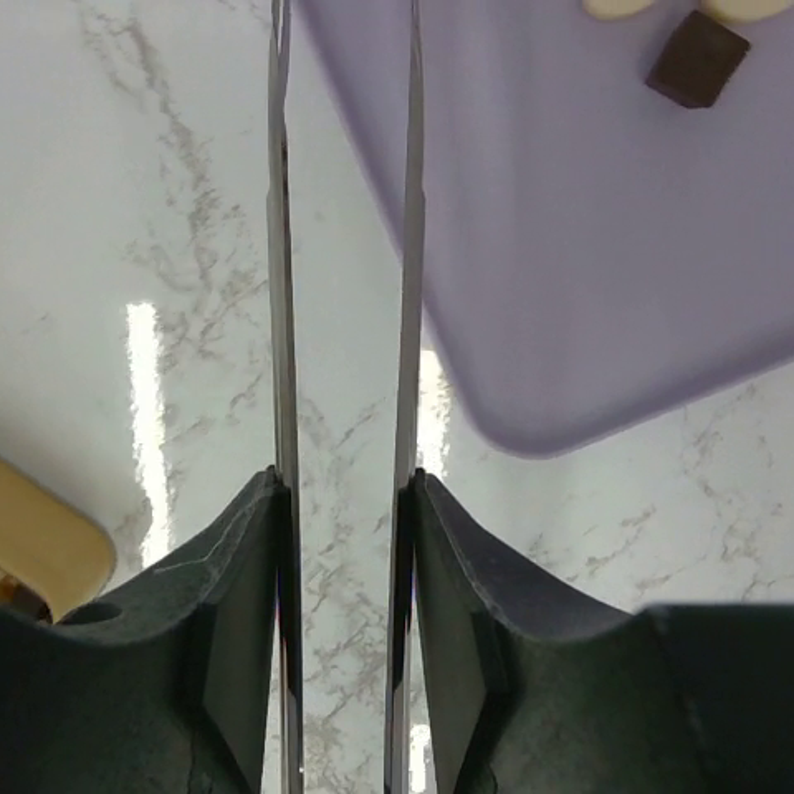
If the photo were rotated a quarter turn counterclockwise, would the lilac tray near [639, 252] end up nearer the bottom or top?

Top.

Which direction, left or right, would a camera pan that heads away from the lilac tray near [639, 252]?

Left.

